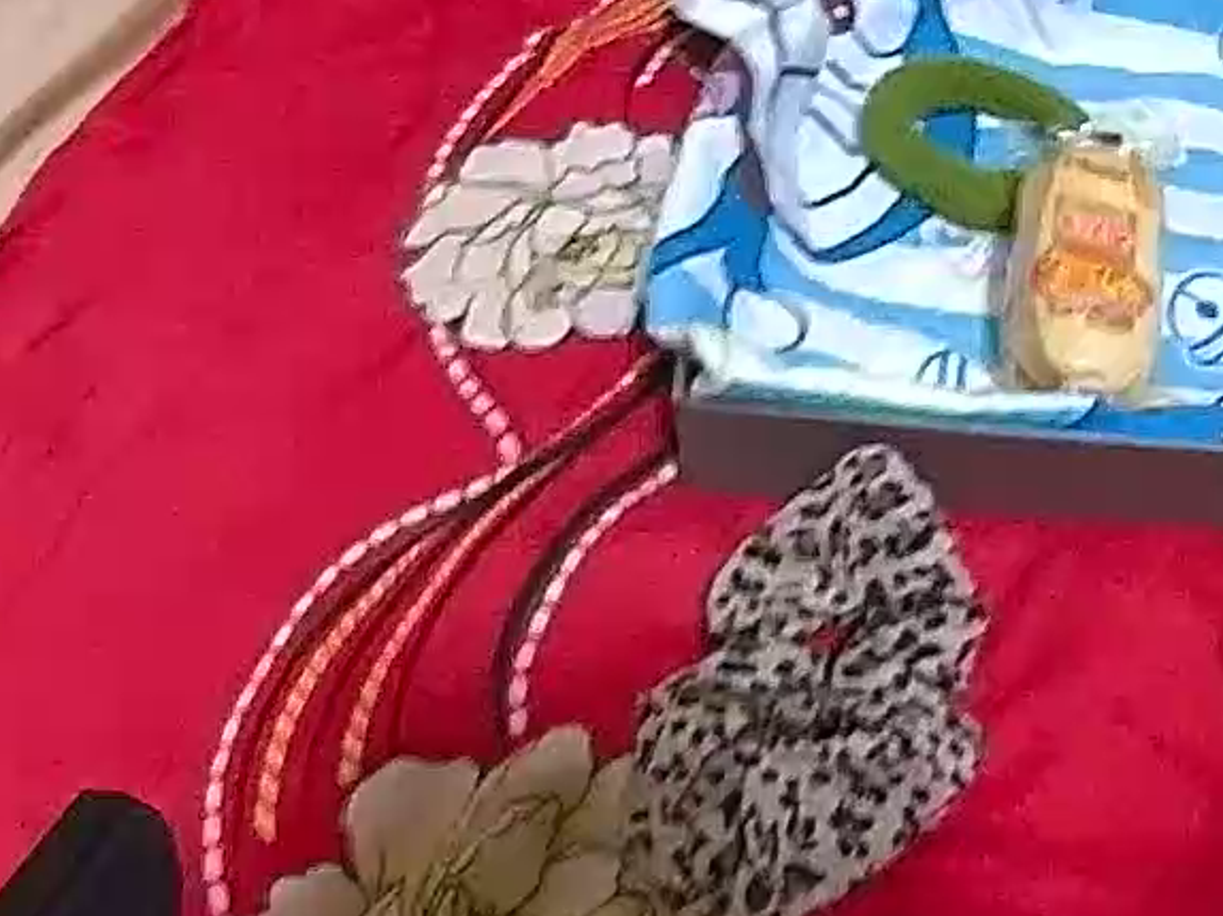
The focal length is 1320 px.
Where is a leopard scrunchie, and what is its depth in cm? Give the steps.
Pixel: (810, 723)
Edges: (636, 885), (959, 561)
Size in the image = √((959 - 636)² + (885 - 561)²) = 457 px
True size ≈ 10.2 cm
Distance = focal length × true size / size in the image = 1320 × 10.2 / 457 = 29.5 cm
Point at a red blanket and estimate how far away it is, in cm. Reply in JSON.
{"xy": [82, 452], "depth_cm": 33.7}
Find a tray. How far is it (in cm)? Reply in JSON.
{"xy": [976, 463], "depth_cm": 33.7}
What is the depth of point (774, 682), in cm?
29.5
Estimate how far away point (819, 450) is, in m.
0.338
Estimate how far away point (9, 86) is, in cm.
43.5
